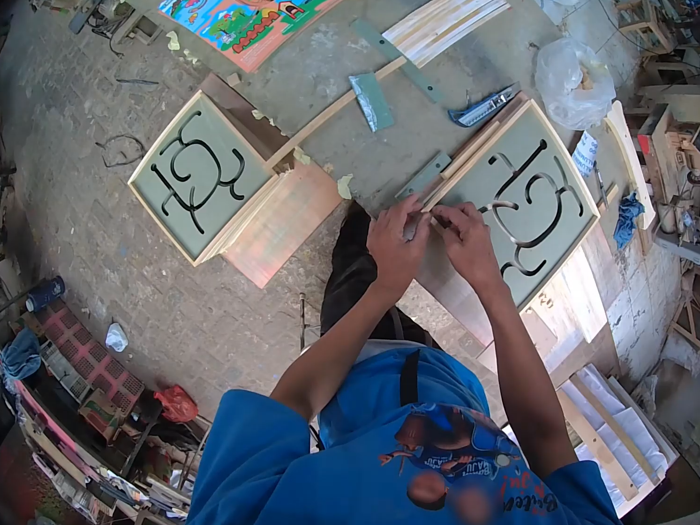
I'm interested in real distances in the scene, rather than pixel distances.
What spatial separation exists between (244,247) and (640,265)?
2.361 m

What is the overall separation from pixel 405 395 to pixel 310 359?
0.440 ft

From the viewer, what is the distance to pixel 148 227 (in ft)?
3.701

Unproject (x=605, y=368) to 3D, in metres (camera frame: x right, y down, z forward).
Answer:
(2.073, 0.870, 1.534)

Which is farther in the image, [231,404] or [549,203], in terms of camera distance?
[549,203]

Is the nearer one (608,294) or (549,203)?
(549,203)

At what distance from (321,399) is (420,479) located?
0.204 meters

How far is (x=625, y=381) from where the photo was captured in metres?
1.478

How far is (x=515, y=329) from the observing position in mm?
325

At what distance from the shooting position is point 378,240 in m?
0.414

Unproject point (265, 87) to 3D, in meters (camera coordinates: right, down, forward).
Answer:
(-0.135, -0.271, 0.375)

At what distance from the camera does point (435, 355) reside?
1.550 feet

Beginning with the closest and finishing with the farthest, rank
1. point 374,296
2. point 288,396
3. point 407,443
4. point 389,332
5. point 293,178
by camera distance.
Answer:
1. point 407,443
2. point 288,396
3. point 374,296
4. point 389,332
5. point 293,178

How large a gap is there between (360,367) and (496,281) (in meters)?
0.231

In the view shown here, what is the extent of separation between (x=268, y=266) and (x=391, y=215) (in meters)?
0.547

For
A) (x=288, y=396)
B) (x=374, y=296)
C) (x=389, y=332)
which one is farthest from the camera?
(x=389, y=332)

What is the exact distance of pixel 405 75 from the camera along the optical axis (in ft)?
1.232

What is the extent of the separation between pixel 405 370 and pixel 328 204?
0.564m

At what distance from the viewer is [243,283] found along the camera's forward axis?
4.162 ft

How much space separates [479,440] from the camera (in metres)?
0.238

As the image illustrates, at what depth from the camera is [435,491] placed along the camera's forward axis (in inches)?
6.78

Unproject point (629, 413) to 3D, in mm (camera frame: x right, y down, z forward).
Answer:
(1935, 1060, 1055)

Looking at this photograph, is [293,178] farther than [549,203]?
Yes
